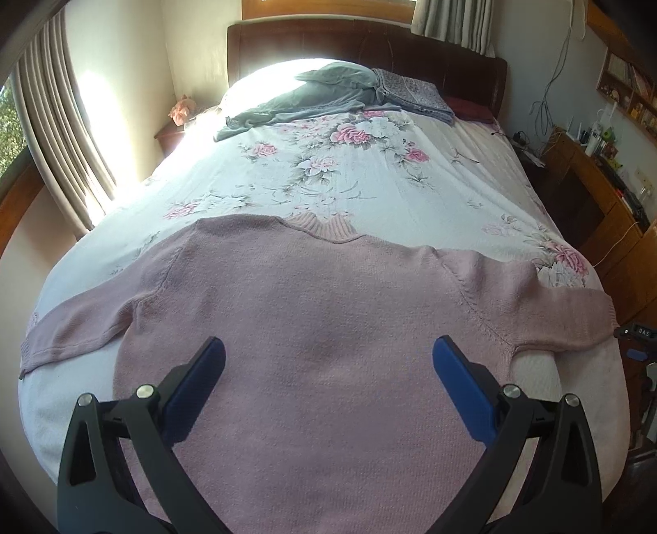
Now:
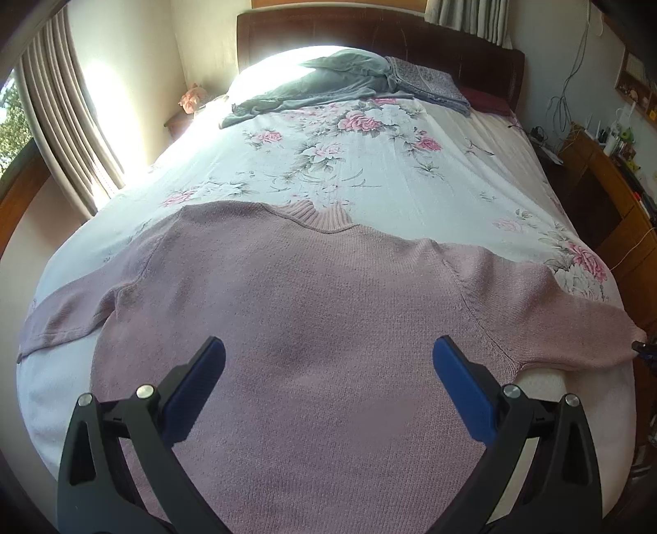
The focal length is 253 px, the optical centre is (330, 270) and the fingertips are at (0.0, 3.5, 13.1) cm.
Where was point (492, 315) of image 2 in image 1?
[487, 307]
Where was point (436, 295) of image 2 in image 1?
[440, 293]
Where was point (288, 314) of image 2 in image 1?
[316, 315]
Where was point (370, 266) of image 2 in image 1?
[381, 271]
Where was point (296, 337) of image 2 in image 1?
[325, 334]
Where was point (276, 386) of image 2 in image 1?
[312, 379]
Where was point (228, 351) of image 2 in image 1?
[260, 352]
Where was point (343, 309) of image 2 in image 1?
[363, 309]
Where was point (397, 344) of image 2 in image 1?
[412, 336]
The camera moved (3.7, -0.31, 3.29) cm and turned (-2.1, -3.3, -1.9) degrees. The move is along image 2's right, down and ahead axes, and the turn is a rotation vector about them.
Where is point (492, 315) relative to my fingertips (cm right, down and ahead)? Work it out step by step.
Same point in image 1: (487, 307)
Lens distortion: too large to triangulate
Estimated depth ≈ 20.9 cm
Right of the camera ≈ 16.0 cm
Down from the camera ≈ 4.5 cm
Offset = (right, down, depth) - fingertips = (16.0, 4.5, 20.9) - (0.0, 3.5, 13.1) = (16.0, 1.0, 7.8) cm
Between the fingers? no
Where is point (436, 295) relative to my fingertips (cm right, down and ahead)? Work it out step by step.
Same point in image 1: (440, 293)
Lens distortion: too large to triangulate
Estimated depth ≈ 22.8 cm
Right of the camera ≈ 10.3 cm
Down from the camera ≈ 2.4 cm
Offset = (right, down, depth) - fingertips = (10.3, 2.4, 22.8) - (0.0, 3.5, 13.1) = (10.3, -1.1, 9.7) cm
Between the fingers? no
